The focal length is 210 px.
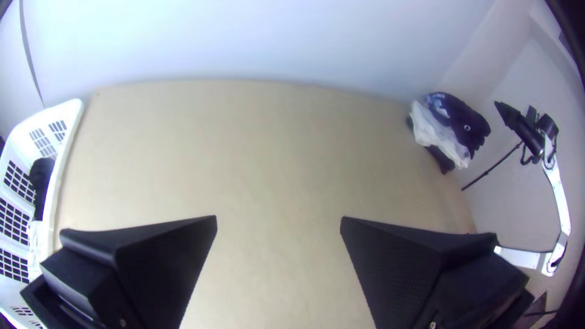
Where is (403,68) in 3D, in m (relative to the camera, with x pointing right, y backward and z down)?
(0.545, -0.720, -0.436)

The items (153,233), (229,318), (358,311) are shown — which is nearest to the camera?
(153,233)

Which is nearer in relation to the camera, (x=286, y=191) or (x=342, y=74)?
(x=286, y=191)

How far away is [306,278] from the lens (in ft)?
0.996

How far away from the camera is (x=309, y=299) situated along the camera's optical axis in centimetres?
28.4

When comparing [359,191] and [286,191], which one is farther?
[359,191]

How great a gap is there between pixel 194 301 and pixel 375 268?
0.272m

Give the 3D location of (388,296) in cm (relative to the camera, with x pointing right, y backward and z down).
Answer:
(4.2, -6.1, 4.8)

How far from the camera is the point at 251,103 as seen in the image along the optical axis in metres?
0.490

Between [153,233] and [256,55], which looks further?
[256,55]

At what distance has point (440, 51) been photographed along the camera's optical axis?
65.3 centimetres

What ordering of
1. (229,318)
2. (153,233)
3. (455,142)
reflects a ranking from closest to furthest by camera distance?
1. (153,233)
2. (229,318)
3. (455,142)

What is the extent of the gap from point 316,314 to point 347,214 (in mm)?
200

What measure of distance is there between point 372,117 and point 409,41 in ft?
1.299

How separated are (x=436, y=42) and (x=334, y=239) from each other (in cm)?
94.8

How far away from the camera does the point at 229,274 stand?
0.906 feet

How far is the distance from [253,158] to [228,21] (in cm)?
38.4

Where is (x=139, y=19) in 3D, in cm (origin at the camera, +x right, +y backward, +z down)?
(-36.3, -35.6, -39.2)

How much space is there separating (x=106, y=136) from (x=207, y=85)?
277 mm

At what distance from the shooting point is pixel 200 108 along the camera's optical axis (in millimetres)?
437

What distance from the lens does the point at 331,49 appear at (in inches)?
23.31

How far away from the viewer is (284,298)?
27.7 centimetres

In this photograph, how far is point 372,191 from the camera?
0.448 m
